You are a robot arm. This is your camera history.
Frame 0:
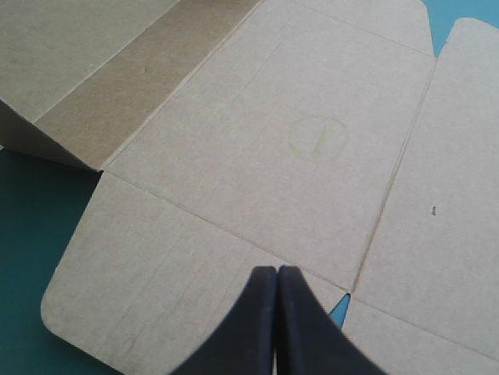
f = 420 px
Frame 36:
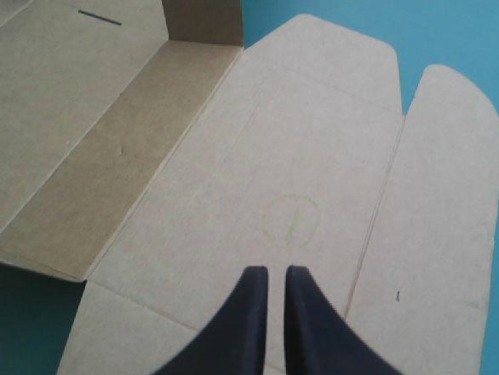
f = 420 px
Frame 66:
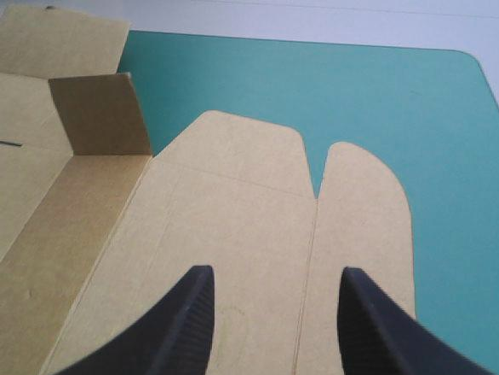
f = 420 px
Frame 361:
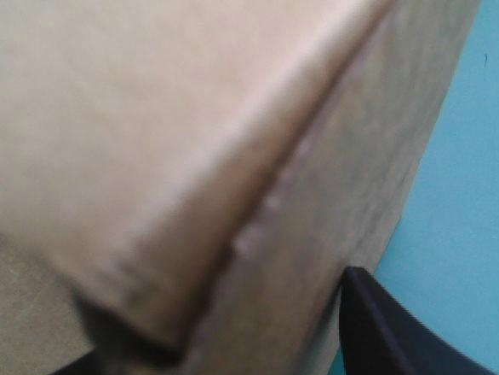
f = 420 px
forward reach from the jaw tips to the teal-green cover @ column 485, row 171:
11.0 cm
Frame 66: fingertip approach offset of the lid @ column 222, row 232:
27.9 cm
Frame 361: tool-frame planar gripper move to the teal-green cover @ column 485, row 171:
right by 11.2 cm; up by 0.1 cm
